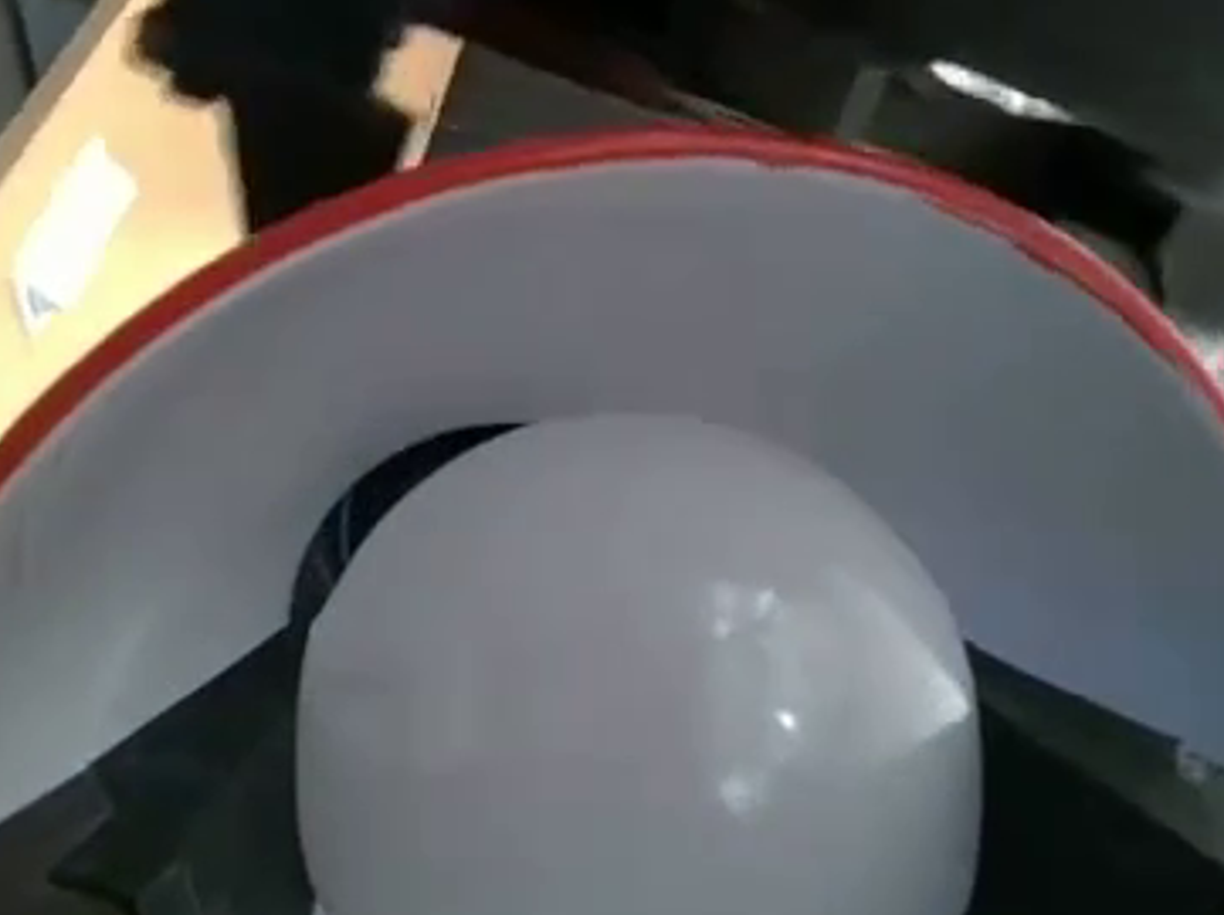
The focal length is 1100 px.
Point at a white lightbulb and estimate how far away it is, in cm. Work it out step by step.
Location: (639, 679)
Endpoints: (296, 759), (978, 759)
Size in the image = 978 - 296 = 682 px
Real size ≈ 5.0 cm
Distance = focal length * real size / size in the image = 1100 * 5.0 / 682 = 8.1 cm
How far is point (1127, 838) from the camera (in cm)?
6.5
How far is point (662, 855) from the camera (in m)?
0.076
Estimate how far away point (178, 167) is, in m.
1.164
